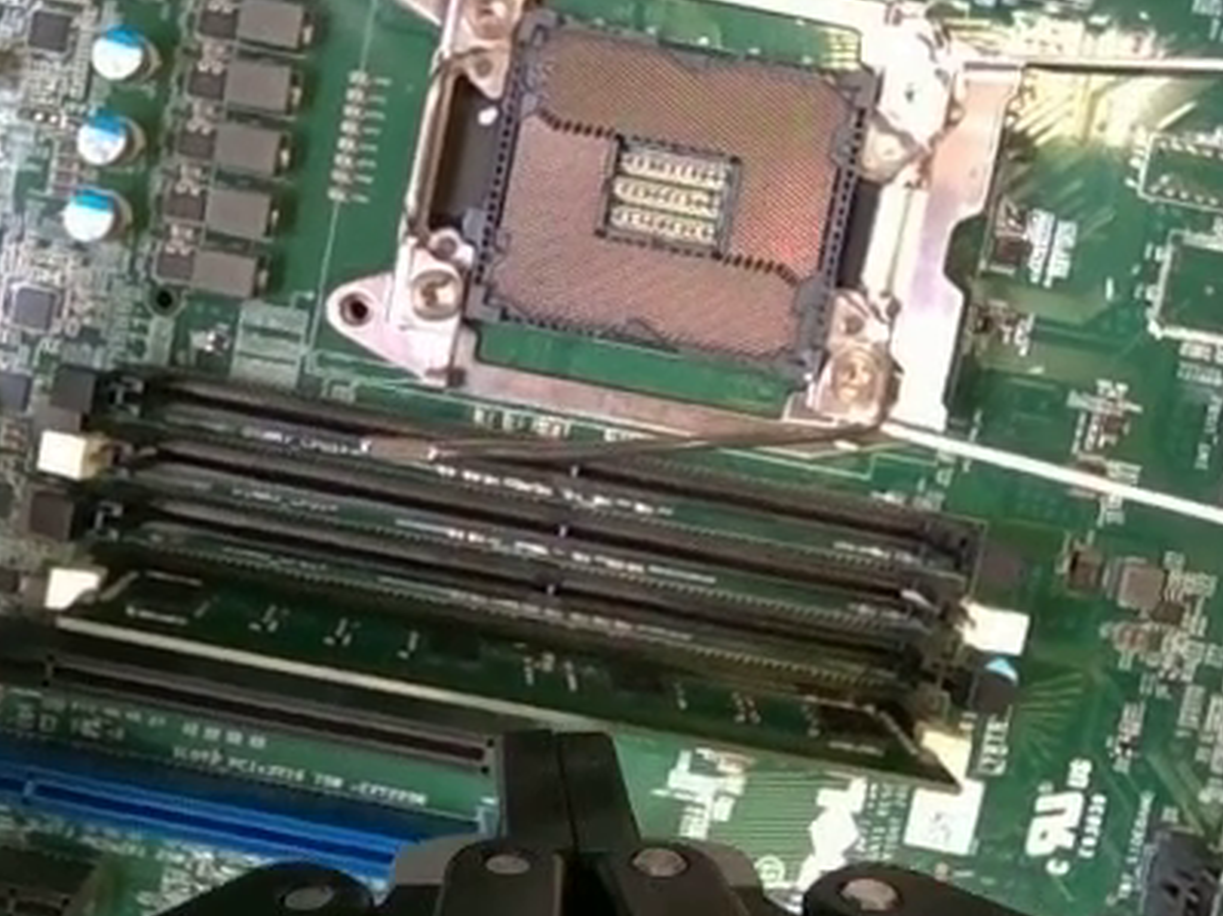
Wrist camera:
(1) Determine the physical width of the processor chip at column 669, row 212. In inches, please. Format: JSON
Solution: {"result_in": 2.3}
